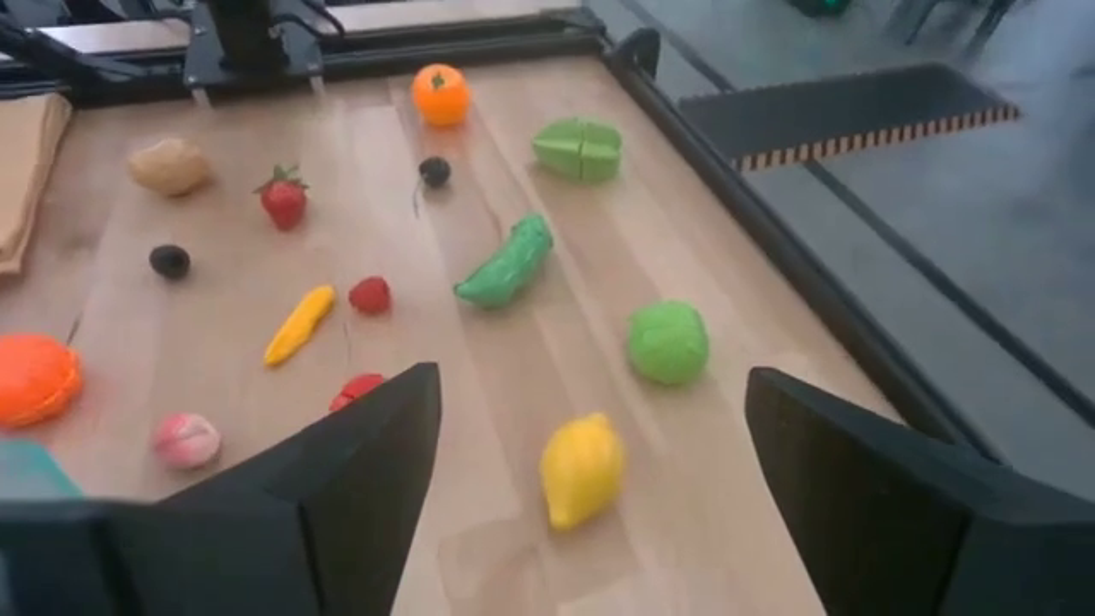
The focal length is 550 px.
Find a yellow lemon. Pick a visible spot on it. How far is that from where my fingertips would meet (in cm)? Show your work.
Where the fingertips would meet: at (599, 396), depth ~ 10.9 cm
Yellow lemon: at (584, 452), depth ~ 27.2 cm
Ahead = object depth - fingertip depth = 27.2 - 10.9 = 16.3 cm
Right of the fingertips ~ 0.9 cm
Down from the fingertips ~ 5.5 cm
Straight-line distance = sqrt(ahead**2 + right**2 + down**2) = sqrt(16.3**2 + 0.9**2 + 5.5**2) = 17.2 cm
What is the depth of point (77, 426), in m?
0.306
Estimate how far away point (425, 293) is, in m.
0.387
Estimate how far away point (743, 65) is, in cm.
250.6
